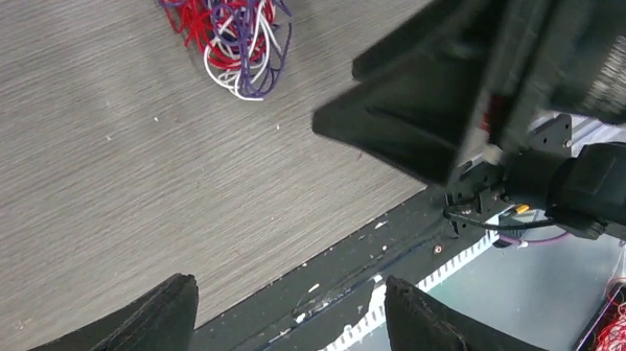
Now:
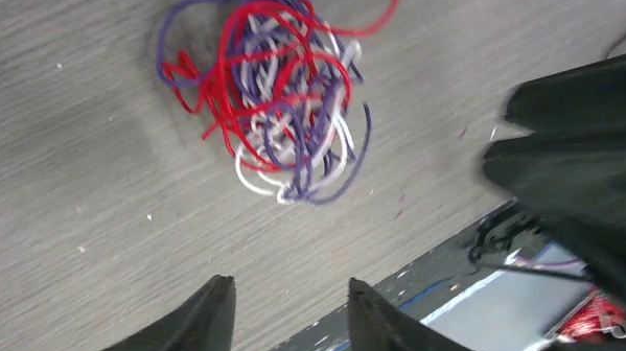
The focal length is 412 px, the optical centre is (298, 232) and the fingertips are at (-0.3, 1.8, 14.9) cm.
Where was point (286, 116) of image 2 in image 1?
[231, 17]
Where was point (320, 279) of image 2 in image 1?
[300, 211]
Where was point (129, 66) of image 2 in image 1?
[142, 2]
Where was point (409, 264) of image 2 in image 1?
[384, 215]
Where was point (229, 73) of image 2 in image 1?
out of view
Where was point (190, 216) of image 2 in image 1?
[186, 124]
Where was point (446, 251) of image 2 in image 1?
[419, 207]
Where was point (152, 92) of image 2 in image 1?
[157, 21]
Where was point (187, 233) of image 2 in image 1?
[184, 139]
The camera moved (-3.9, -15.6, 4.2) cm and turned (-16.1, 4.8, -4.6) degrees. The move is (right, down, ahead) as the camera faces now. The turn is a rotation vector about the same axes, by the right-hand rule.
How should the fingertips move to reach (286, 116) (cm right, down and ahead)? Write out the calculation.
Same point in image 1: (231, 17)
Lens distortion: small
Corrected for the turn = (231, 17) rotated by (16.1, -4.8, 4.6) degrees = (202, -175)
Disparity in y = -175 − 116 = -291 px
Pixels from centre = -175 − 232 = -407 px
Depth = (focal length × move down − pixels from centre × move ahead) ÷ disparity = (412 × (-15.6) − (-407) × 4.2) ÷ (-291) = (-6427.2 − (-1709.4)) ÷ (-291) = -4717.8 ÷ (-291) = 16.2 cm
Right of the camera = (x − centre x) × depth ÷ focal length = (286 − 298) × 16.2 ÷ 412 = -0.5 cm
Down from the camera = (y − centre y) × depth ÷ focal length = (116 − 232) × 16.2 ÷ 412 = -4.6 cm
Offset = (right, down, depth) − fingertips = (-0.5, -4.6, 16.2) − (-0.3, 1.8, 14.9) = (-0.2, -6.4, 1.3) cm
Would the fingertips close on that exact spot? no
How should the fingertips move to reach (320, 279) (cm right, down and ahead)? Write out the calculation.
Same point in image 1: (300, 211)
Lens distortion: small
Corrected for the turn = (300, 211) rotated by (16.1, -4.8, 4.6) degrees = (271, 89)
Disparity in y = 89 − 279 = -190 px
Pixels from centre = 89 − 232 = -143 px
Depth = (focal length × move down − pixels from centre × move ahead) ÷ disparity = (412 × (-15.6) − (-143) × 4.2) ÷ (-190) = (-6427.2 − (-600.6)) ÷ (-190) = -5826.6 ÷ (-190) = 30.7 cm
Right of the camera = (x − centre x) × depth ÷ focal length = (320 − 298) × 30.7 ÷ 412 = 1.6 cm
Down from the camera = (y − centre y) × depth ÷ focal length = (279 − 232) × 30.7 ÷ 412 = 3.5 cm
Offset = (right, down, depth) − fingertips = (1.6, 3.5, 30.7) − (-0.3, 1.8, 14.9) = (1.9, 1.7, 15.8) cm
Would the fingertips close on that exact spot? no
